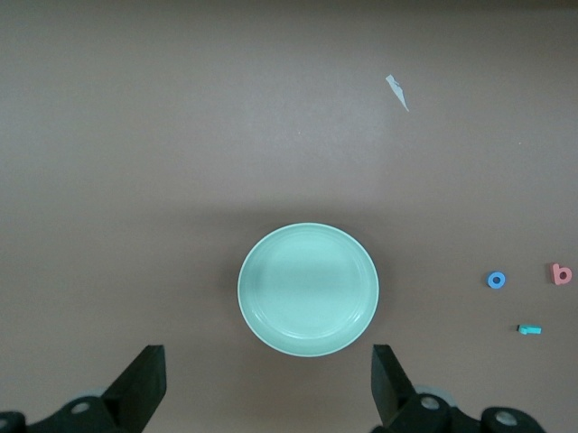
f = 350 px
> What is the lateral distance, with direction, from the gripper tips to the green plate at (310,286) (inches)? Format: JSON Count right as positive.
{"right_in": 1.4}
